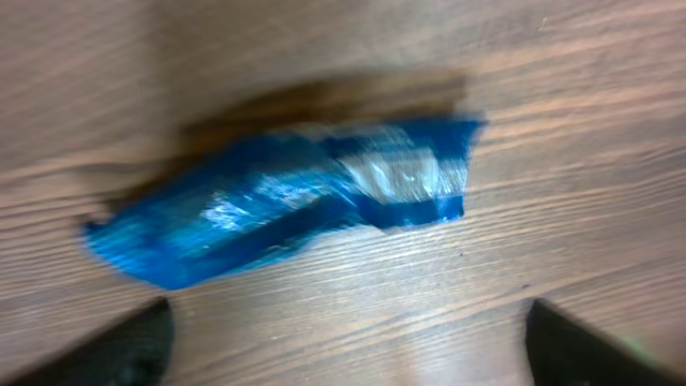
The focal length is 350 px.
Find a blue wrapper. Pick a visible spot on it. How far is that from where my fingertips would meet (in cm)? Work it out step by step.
Where the fingertips would meet: pixel (340, 317), depth ≈ 9.5 cm
Blue wrapper: pixel (301, 182), depth ≈ 13.4 cm
Forward = object depth − fingertip depth = 13.4 − 9.5 = 3.9 cm
Right of the fingertips ≈ -1.5 cm
Down from the fingertips ≈ -3.8 cm
Distance = √(forward² + right² + down²) = √(3.9² + (-1.5)² + (-3.8)²) = 5.6 cm
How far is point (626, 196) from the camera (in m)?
0.19
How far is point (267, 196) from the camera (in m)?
0.14
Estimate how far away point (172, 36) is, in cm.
13.5
